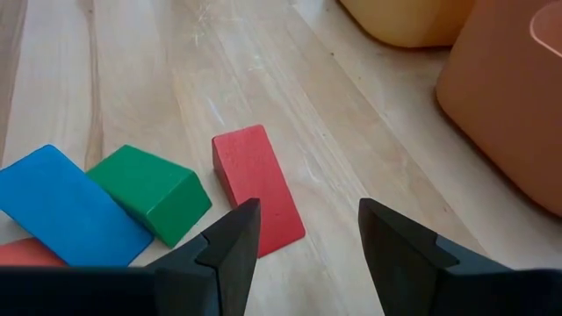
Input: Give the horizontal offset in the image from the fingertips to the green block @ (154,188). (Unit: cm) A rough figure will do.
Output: Left 7 centimetres.
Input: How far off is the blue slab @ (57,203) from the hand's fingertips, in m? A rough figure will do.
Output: Roughly 0.11 metres.
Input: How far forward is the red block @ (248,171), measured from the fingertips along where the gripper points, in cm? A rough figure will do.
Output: Roughly 4 centimetres.
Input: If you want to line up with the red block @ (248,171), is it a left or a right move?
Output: Left.
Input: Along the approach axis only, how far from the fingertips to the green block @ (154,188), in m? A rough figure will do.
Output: Roughly 0.02 metres.
